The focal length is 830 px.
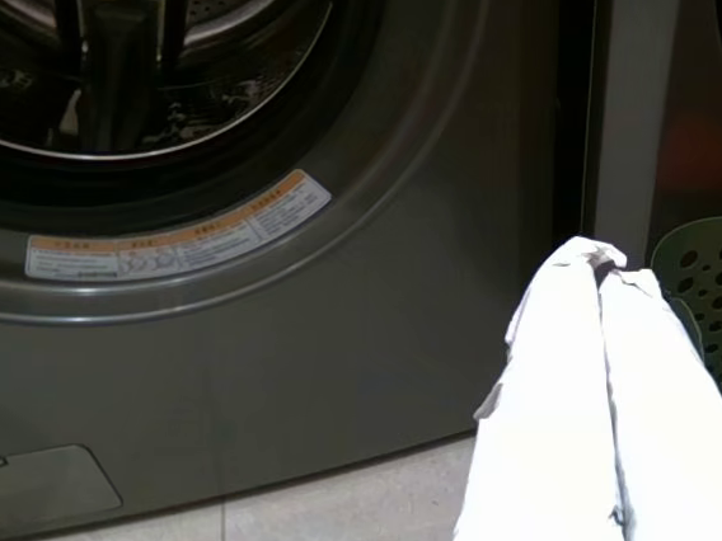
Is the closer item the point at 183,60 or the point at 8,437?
the point at 8,437

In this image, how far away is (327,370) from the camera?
793 millimetres

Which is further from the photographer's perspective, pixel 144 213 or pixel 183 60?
pixel 183 60

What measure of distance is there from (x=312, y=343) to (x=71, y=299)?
0.642ft

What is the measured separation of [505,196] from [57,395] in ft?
1.364

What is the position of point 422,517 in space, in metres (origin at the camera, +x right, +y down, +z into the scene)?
(0.064, 0.257, 0.852)

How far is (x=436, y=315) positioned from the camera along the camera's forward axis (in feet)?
2.545

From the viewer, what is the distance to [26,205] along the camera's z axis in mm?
679

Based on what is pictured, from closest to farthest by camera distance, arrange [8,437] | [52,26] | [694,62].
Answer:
[694,62] → [8,437] → [52,26]

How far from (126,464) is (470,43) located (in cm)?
50.8

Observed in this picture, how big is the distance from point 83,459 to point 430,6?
1.693ft

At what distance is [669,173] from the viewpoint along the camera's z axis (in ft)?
2.248

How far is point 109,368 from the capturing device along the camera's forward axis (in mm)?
744

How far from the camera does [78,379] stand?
74.8cm

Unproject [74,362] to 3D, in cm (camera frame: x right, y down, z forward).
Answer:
(-23.1, 7.8, 73.5)

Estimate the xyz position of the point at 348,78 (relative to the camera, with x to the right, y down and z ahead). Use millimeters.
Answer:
(-6, -143, 642)

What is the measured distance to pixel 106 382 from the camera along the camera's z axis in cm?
75.5

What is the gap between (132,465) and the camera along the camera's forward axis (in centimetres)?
82.9

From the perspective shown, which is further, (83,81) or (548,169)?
(83,81)

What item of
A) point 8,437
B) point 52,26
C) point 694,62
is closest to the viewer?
point 694,62

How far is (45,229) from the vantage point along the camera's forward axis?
0.694 meters

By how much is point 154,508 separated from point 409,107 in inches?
19.58

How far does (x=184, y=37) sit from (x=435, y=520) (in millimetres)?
679
